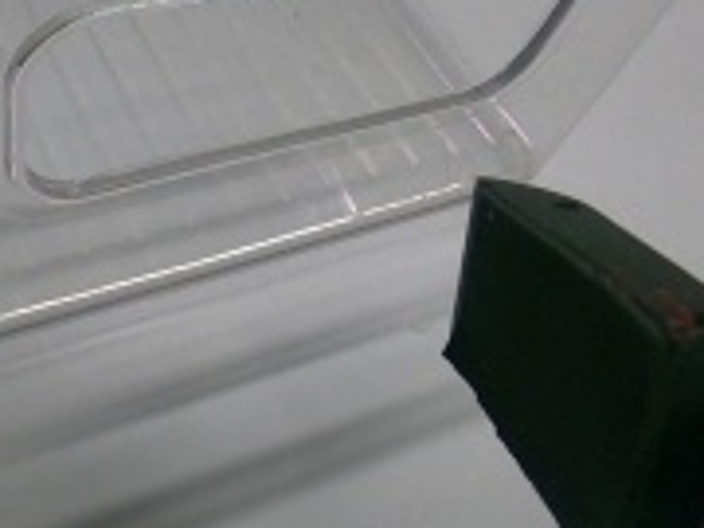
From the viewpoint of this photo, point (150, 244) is 0.151 metres away.
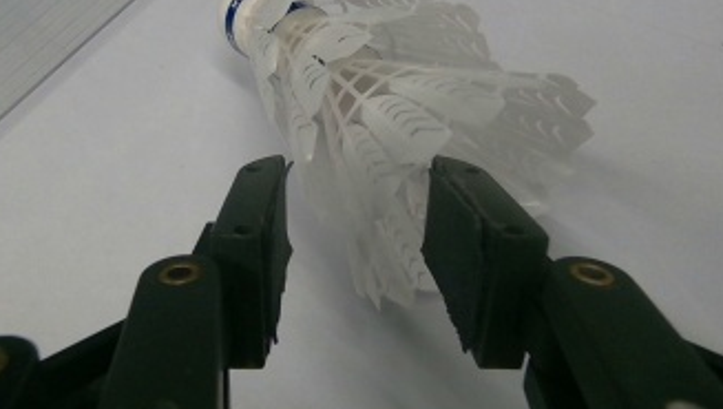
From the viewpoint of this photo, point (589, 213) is 0.137 metres away.
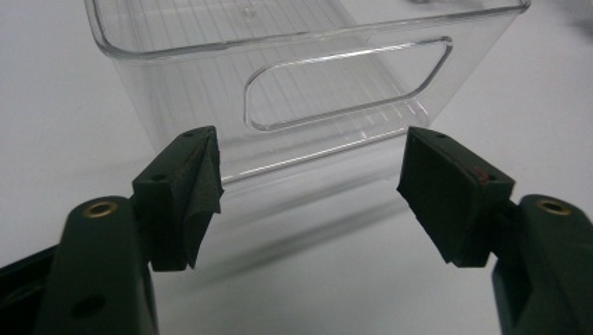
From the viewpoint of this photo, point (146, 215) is 0.072 metres away.
